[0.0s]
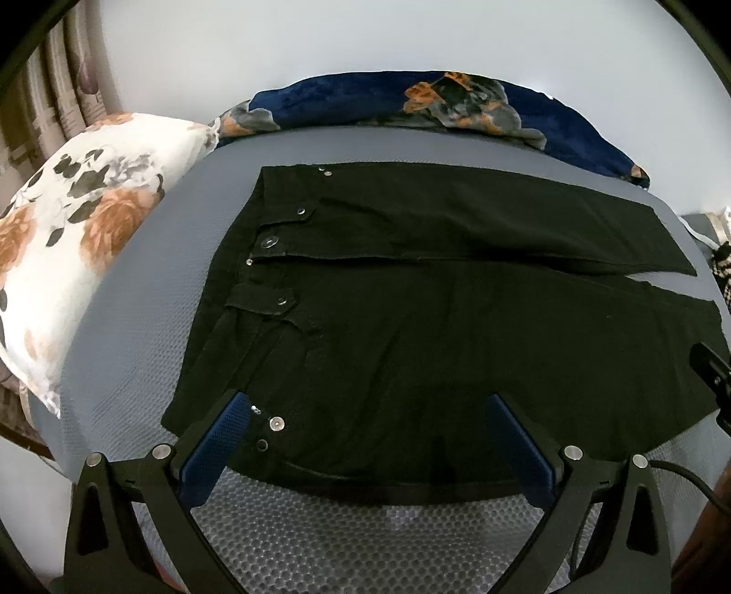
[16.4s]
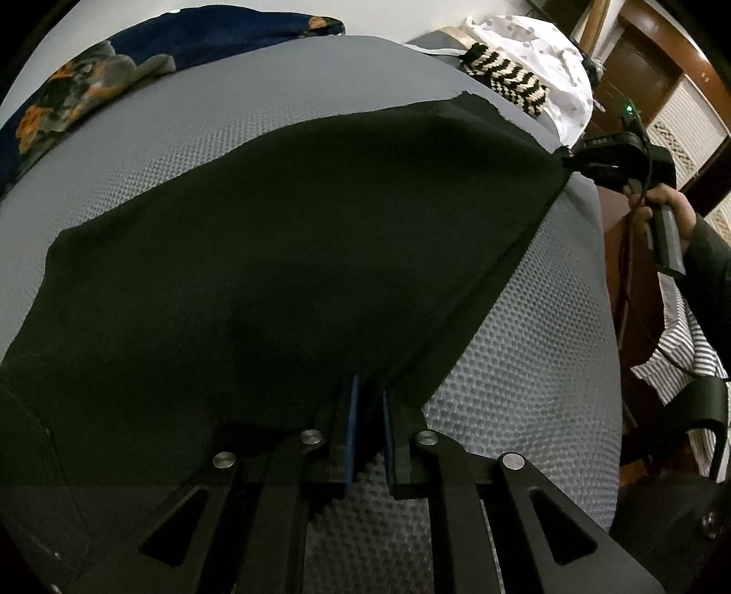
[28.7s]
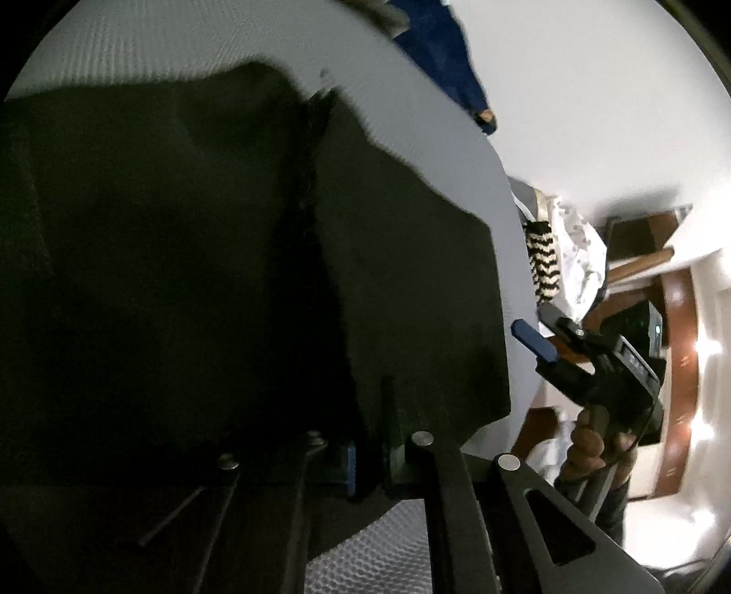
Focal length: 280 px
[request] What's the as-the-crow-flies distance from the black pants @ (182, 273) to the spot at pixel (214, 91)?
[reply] 8.0 centimetres
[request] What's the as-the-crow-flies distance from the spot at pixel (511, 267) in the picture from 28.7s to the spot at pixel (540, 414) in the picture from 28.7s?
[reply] 239.6 centimetres
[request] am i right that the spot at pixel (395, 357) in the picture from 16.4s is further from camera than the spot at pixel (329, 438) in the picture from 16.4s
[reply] Yes
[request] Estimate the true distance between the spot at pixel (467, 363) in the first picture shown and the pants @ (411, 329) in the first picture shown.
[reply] 4.8 centimetres
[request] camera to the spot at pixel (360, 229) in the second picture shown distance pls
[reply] 15.3 centimetres
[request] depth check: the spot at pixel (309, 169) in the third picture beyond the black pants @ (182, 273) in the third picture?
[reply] Yes
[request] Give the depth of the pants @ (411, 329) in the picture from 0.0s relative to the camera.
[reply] 20.7 centimetres
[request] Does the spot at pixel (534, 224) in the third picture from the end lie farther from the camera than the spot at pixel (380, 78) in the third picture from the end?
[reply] No
